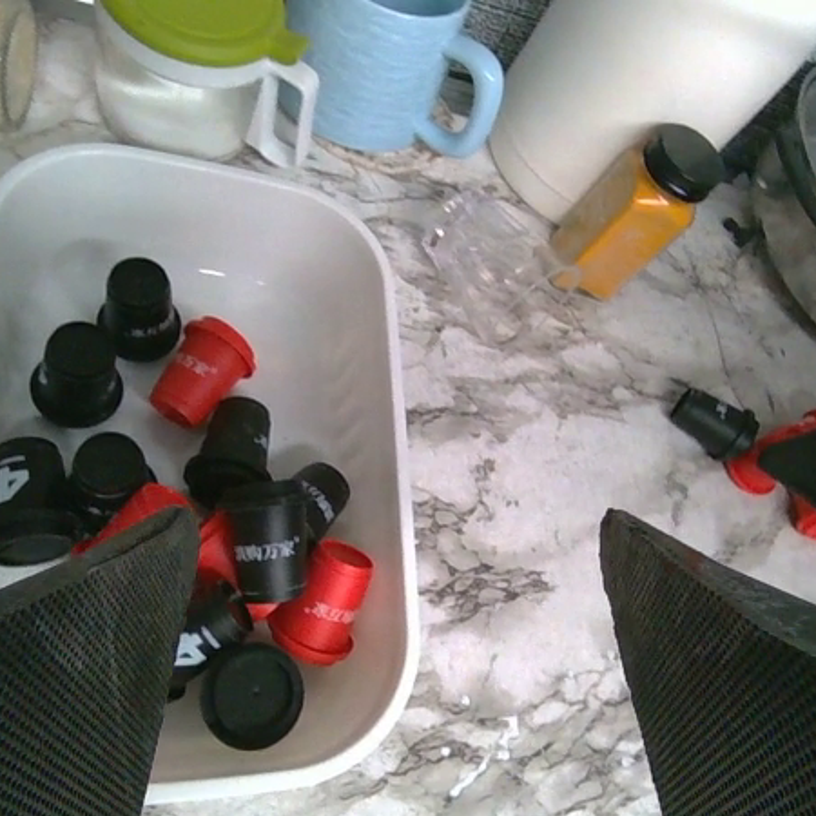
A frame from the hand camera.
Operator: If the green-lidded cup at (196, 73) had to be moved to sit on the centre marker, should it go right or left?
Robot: right
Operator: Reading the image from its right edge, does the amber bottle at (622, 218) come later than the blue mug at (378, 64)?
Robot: no
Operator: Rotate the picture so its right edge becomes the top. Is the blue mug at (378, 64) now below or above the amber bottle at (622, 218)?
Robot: below
